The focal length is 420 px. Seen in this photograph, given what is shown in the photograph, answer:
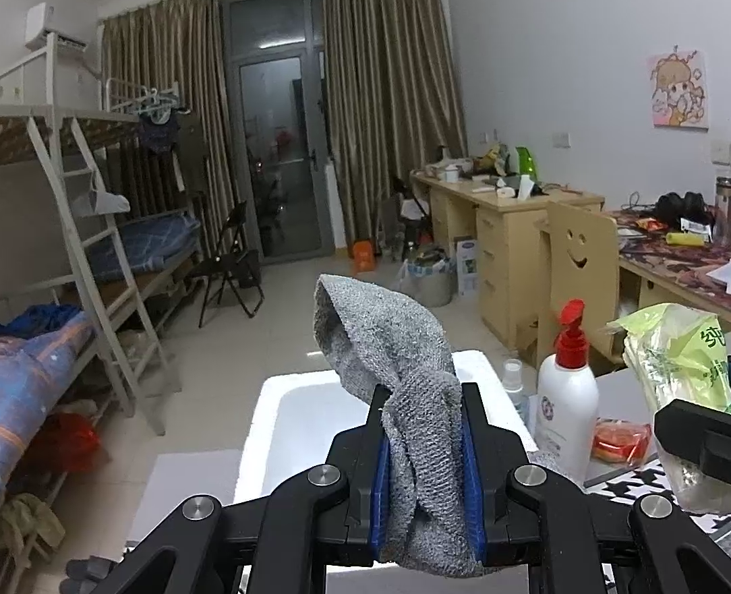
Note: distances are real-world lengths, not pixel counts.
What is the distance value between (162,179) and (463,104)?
9.223ft

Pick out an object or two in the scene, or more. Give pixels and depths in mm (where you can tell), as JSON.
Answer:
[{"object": "small clear bottle", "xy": [514, 382]}, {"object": "grey knitted sock", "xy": [402, 379]}, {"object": "open white foam box", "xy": [294, 426], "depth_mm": 298}]

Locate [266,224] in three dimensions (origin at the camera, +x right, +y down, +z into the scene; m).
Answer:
(-0.957, -0.675, 3.847)

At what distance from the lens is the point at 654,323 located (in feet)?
0.402

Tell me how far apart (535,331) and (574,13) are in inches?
65.49

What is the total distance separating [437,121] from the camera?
11.461 feet

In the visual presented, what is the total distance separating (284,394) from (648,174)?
1.737 m

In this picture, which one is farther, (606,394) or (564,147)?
(564,147)

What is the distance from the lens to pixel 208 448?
158.2cm

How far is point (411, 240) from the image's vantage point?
3161mm

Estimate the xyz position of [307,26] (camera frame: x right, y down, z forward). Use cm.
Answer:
(-62.5, -247.0, 323.3)

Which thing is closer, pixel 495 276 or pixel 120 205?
pixel 120 205

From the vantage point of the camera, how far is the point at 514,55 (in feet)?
7.548

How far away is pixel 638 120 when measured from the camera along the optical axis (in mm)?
1353

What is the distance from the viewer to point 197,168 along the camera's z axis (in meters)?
3.220

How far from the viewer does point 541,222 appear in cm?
138.7

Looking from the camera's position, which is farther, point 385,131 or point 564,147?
point 385,131

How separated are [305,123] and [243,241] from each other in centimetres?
121.5
